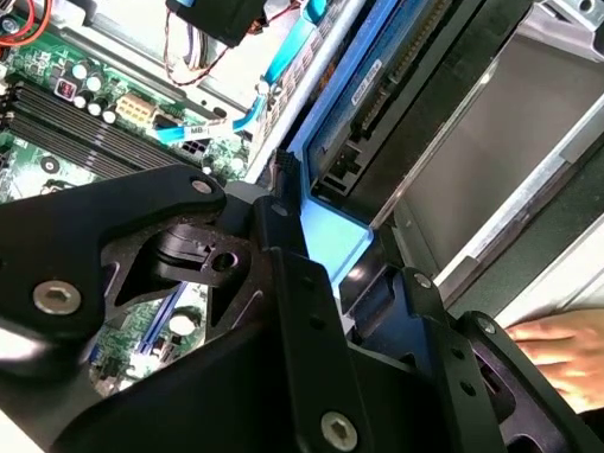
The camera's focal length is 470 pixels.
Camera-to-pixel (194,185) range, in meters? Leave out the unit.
0.106
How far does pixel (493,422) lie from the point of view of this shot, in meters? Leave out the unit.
0.080
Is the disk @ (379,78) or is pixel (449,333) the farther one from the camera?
disk @ (379,78)
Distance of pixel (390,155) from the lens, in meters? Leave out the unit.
0.139
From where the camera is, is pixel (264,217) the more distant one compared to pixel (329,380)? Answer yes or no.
Yes
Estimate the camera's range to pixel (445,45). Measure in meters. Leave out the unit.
0.126
